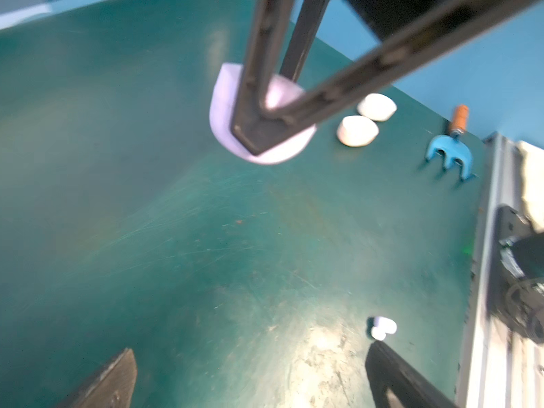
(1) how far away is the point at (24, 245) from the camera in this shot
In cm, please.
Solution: 18.6
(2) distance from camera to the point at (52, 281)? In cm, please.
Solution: 17.9
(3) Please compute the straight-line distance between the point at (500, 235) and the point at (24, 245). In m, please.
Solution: 0.596
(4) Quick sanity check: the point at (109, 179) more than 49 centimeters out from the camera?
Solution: nope
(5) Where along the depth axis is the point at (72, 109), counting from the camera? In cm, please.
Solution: 27.6
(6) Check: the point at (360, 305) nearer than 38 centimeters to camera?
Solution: yep
